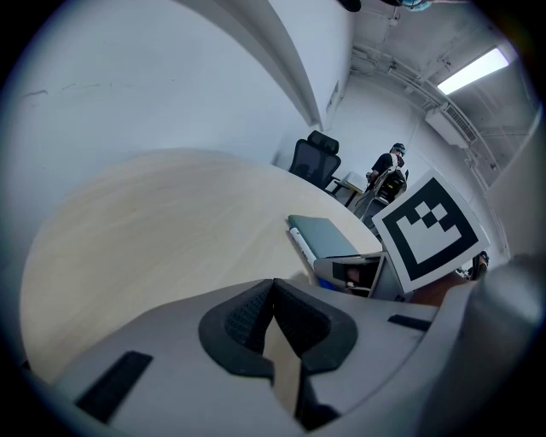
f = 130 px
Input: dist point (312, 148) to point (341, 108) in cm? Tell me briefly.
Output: The actual distance between point (312, 148) and point (341, 108) is close to 213.1 cm.
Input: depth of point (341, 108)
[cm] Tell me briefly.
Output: Point (341, 108) sits 211.4 cm from the camera.
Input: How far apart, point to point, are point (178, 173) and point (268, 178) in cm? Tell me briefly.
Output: The direct distance between point (178, 173) and point (268, 178) works out to 33.1 cm.
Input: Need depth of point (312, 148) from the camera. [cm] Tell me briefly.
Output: From the viewpoint of this photo, point (312, 148) is 128.3 cm away.
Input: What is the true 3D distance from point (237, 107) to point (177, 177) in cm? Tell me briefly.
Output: A string stretched from point (237, 107) to point (177, 177) would measure 62.0 cm.
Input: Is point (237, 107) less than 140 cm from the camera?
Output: yep
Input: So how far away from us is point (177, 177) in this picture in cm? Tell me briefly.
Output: Along the camera's viewing axis, point (177, 177) is 29.1 cm out.
